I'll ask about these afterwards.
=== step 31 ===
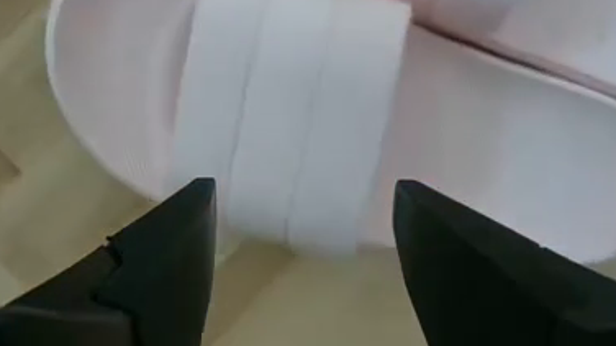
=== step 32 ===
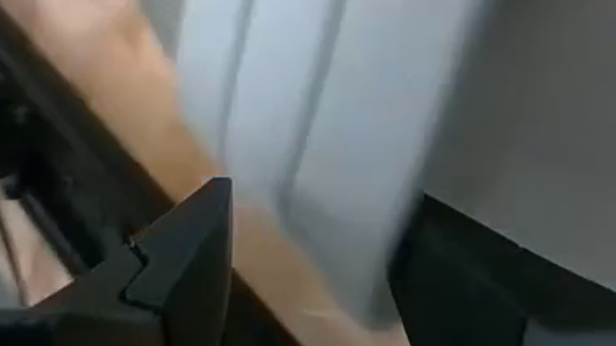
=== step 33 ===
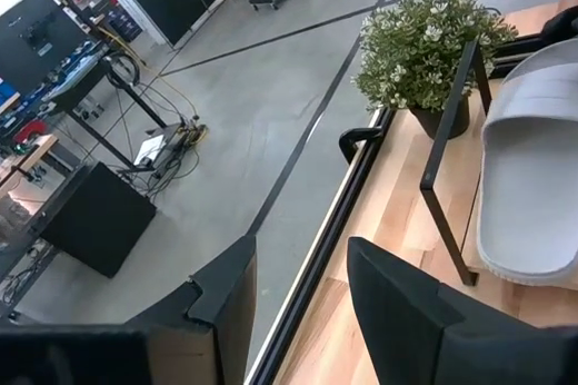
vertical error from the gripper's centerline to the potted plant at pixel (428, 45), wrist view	up by 7.0 cm
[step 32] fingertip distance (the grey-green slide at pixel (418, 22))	4.6 cm
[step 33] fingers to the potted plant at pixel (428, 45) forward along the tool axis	35.6 cm
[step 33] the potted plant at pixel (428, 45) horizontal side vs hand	right
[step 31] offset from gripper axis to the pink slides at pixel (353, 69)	right by 2.0 cm; up by 0.8 cm
